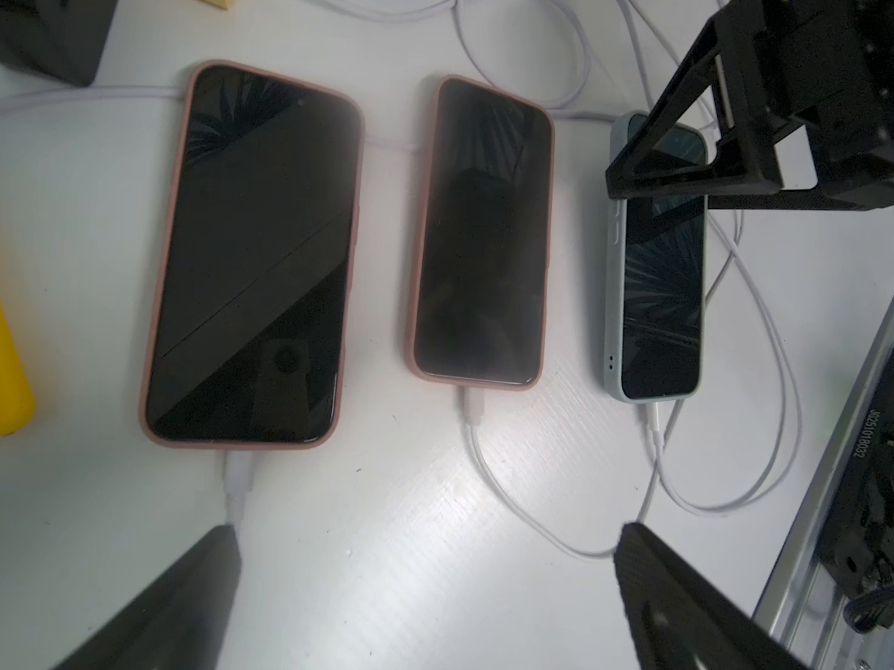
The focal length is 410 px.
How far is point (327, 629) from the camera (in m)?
0.166
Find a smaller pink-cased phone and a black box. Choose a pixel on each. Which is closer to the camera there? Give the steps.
Smaller pink-cased phone: pixel (477, 305), depth ≈ 20.2 cm
Black box: pixel (29, 2), depth ≈ 12.7 cm
Comparison: 12.7 < 20.2
Closer to the camera: black box
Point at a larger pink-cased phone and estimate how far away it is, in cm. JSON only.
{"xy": [215, 63], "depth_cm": 17.1}
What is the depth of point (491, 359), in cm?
20.1
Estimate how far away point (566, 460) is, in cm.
21.7
